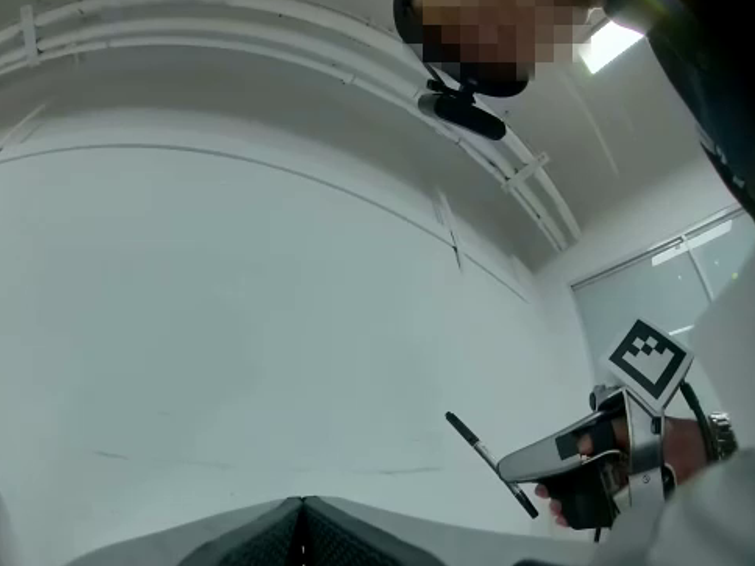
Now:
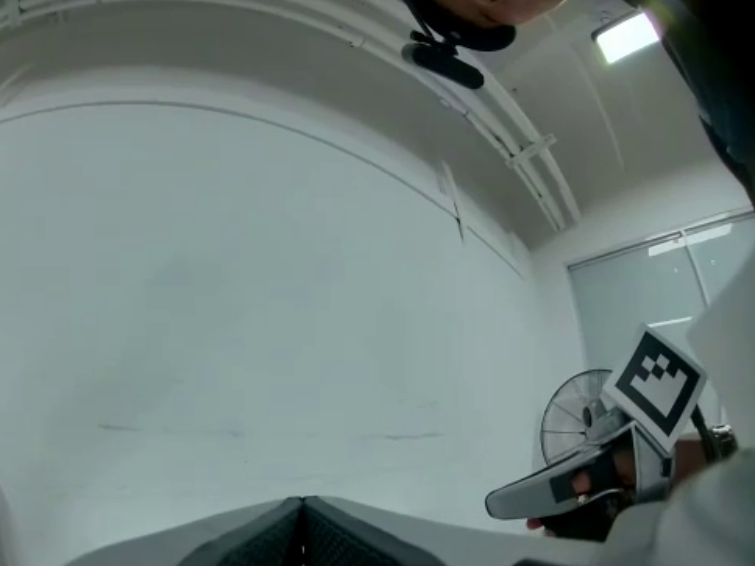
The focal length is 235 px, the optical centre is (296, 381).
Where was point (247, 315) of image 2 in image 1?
[237, 353]
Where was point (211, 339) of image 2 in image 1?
[202, 375]
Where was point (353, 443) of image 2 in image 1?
[342, 478]
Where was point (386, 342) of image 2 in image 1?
[378, 376]
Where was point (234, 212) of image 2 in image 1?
[229, 254]
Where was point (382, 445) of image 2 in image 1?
[374, 480]
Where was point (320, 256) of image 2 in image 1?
[311, 293]
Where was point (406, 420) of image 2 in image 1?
[400, 454]
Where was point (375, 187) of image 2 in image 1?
[368, 222]
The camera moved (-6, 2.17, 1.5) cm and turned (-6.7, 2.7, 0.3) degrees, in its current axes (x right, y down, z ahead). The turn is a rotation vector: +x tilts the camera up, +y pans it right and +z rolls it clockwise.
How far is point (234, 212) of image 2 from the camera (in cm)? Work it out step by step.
Match in image 1: (229, 254)
Lens distortion: too large to triangulate
Estimated depth ≈ 57.2 cm
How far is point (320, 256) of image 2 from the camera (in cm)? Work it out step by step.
Match in image 1: (311, 293)
Lens distortion: too large to triangulate
Estimated depth ≈ 65.8 cm
